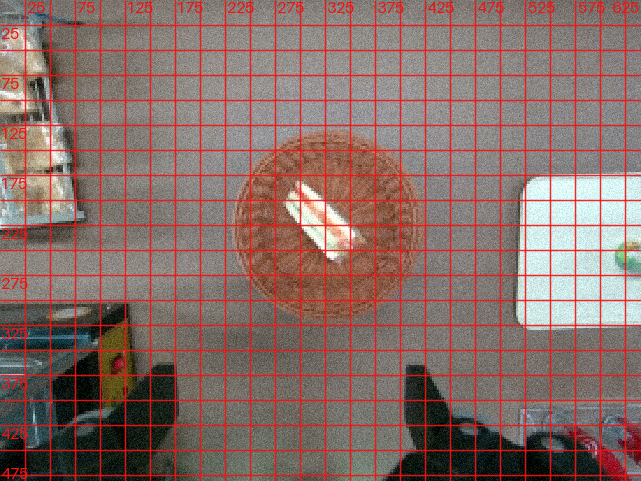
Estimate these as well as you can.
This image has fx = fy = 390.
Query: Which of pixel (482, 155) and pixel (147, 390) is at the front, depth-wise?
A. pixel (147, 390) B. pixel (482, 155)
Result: A
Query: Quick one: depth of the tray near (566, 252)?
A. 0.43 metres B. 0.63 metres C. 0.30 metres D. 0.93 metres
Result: B
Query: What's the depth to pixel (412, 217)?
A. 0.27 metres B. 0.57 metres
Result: B
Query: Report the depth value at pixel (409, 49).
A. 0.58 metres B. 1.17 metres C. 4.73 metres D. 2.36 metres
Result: A
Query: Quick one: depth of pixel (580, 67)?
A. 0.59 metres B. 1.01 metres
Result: A
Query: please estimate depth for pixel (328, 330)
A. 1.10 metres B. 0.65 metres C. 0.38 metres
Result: B
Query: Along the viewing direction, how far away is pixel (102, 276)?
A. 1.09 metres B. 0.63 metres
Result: B
